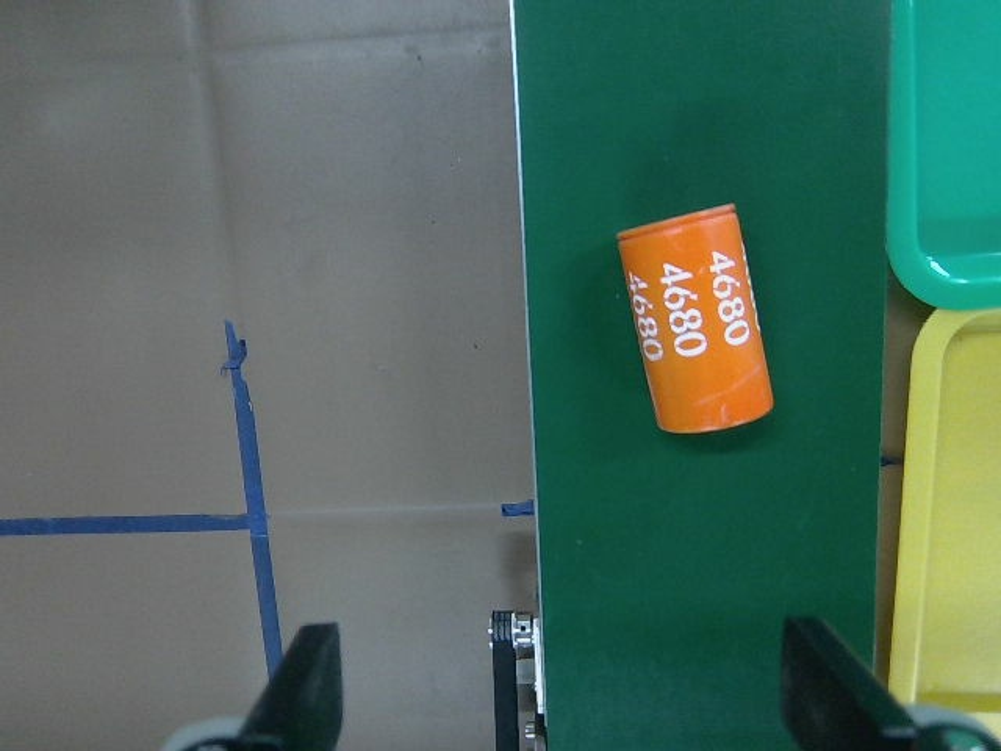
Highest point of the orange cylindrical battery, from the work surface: 9.8 cm
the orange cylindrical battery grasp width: 4.6 cm
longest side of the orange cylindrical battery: 8.5 cm
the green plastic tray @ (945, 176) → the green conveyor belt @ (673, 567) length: 23.2 cm
